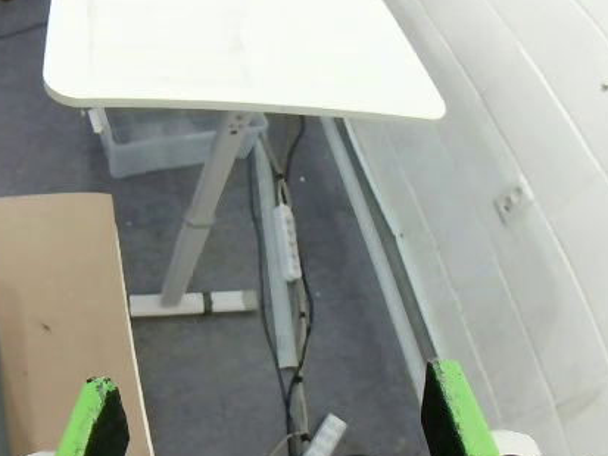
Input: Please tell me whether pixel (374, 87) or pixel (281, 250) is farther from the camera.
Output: pixel (281, 250)
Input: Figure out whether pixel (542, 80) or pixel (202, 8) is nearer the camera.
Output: pixel (202, 8)
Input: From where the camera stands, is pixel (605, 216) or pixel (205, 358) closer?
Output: pixel (605, 216)
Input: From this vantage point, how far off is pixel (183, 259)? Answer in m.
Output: about 1.188m
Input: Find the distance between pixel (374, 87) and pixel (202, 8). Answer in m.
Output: about 0.287m
